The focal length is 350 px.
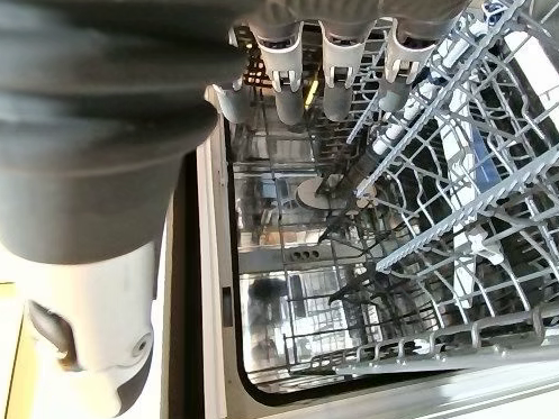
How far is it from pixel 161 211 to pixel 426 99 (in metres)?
0.442

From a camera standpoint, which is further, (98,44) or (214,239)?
(214,239)

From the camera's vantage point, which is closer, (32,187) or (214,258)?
(32,187)

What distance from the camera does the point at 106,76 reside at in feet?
0.158

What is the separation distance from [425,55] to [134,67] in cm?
13.5

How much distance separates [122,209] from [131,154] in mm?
12

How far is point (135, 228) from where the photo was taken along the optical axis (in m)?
0.065

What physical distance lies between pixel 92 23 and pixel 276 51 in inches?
4.54

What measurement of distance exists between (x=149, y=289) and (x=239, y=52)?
0.052 metres

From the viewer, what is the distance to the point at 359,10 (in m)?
0.079

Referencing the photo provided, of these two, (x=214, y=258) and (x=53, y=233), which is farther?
(x=214, y=258)

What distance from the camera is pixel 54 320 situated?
6.9 centimetres

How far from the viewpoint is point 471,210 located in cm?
27.4

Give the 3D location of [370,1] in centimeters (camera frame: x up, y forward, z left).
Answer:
(4.5, 7.7, -2.0)

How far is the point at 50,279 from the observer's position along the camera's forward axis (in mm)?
64

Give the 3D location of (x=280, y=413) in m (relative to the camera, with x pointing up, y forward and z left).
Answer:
(-0.173, 0.299, -0.001)

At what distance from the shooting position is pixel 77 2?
44 mm

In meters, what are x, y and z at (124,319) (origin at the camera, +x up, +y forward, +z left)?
(-0.023, 0.076, 0.033)

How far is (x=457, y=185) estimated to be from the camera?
0.419 meters

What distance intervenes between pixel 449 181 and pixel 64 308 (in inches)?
16.42

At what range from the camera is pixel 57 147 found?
0.049m
